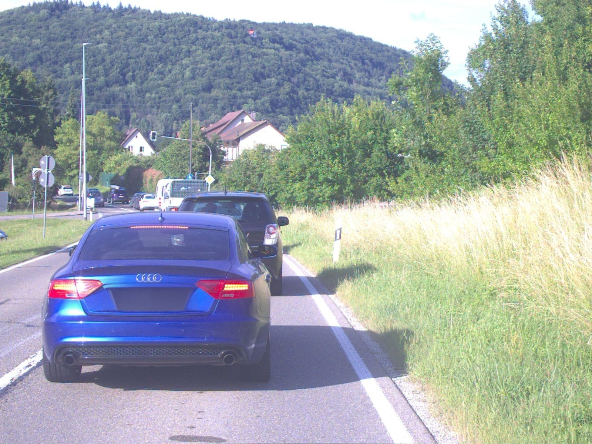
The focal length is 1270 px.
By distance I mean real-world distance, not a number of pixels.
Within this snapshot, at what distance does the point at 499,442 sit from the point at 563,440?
1.30 ft

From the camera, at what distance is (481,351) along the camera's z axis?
35.5ft

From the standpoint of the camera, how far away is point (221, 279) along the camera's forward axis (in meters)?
9.42

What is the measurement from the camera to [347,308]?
1764 cm

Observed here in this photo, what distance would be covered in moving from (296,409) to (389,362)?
2.94 m

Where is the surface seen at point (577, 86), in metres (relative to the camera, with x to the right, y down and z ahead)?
(6.27, -2.99, 28.23)

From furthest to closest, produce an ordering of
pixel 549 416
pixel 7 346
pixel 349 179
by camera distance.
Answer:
pixel 349 179
pixel 7 346
pixel 549 416

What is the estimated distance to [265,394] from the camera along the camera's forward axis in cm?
989

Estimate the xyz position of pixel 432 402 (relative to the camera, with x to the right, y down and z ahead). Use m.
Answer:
(1.01, 1.32, 9.39)

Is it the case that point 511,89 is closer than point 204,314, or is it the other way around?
point 204,314

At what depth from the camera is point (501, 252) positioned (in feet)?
62.7

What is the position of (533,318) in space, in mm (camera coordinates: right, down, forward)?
(2400, 967, 12815)

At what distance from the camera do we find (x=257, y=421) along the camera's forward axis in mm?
8770

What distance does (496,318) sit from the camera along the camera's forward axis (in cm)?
1357

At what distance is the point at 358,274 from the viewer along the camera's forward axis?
2210 cm

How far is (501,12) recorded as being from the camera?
33.9 m

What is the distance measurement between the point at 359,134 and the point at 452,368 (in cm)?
5836

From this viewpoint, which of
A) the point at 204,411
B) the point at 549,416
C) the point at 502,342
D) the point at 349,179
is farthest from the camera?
the point at 349,179

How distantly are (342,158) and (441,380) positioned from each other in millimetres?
57661

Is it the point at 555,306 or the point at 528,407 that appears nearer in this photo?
the point at 528,407

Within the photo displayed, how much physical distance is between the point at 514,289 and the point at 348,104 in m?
51.7

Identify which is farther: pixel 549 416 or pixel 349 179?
pixel 349 179

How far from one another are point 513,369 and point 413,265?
13287 mm
